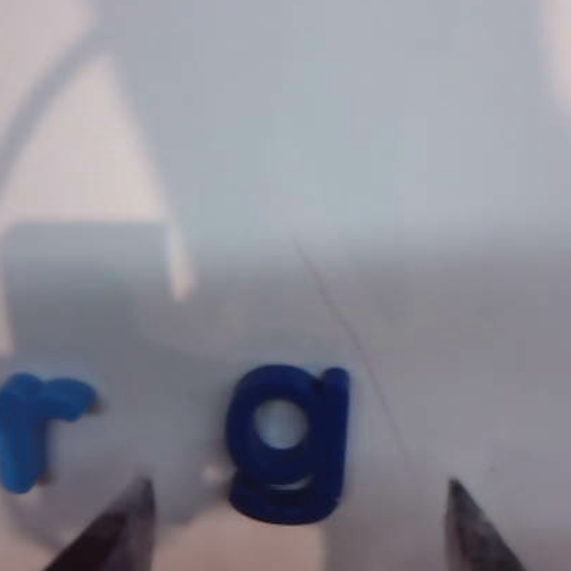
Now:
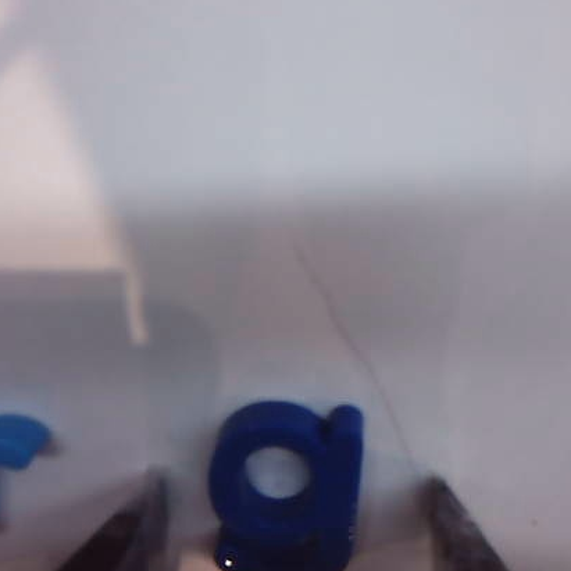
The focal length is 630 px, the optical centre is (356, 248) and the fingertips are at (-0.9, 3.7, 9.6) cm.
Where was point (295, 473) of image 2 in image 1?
[295, 426]
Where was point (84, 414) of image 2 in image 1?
[124, 378]
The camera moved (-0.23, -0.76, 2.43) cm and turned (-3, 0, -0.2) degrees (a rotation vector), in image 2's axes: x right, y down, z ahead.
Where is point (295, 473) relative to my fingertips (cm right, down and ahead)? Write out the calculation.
Match in image 1: (295, 426)
Lens distortion: small
Without the rotation = (295, 426) rotated by (3, 0, 0.2) degrees = (295, 391)
Disparity in y = 391 - 473 = -82 px
Pixels from centre = 391 - 248 = 143 px
Depth = (focal length * move down - pixels from centre * move ahead) / disparity = (630 * (-0.76) - 143 * 2.43) / (-82) = (-478.8 - 347.49) / (-82) = -826.29 / (-82) = 10.1 cm
Right of the camera = (x - centre x) * depth / focal length = (295 - 356) * 10.1 / 630 = -1.0 cm
Down from the camera = (y - centre y) * depth / focal length = (473 - 248) * 10.1 / 630 = 3.6 cm
From the fingertips = (right, down, depth) - fingertips = (-1.0, 3.6, 10.1) - (-0.9, 3.7, 9.6) = (-0.1, -0.1, 0.5) cm
If I closed now, would that point be between the fingertips? maybe
